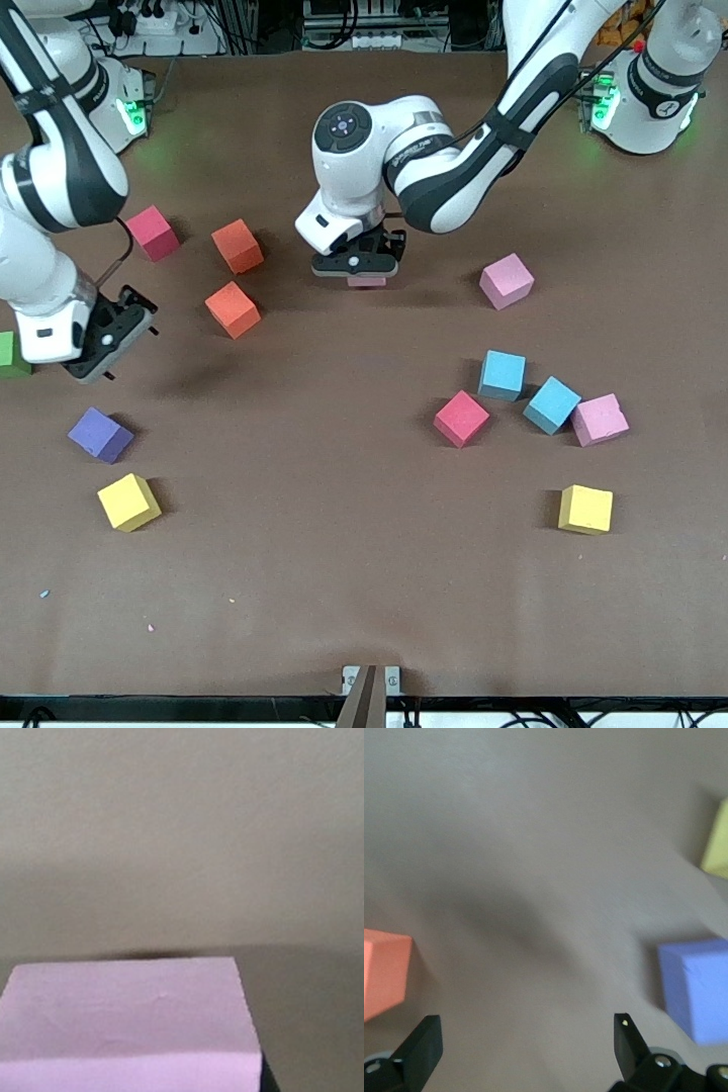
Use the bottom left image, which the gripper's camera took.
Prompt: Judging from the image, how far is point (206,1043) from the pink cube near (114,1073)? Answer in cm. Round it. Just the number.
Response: 2

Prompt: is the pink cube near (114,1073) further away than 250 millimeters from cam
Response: no

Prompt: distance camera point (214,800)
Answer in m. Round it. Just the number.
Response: 0.20

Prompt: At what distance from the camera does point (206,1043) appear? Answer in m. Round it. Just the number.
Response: 0.13

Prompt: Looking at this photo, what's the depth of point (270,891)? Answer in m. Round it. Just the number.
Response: 0.21

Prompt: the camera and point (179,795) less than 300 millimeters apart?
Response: yes

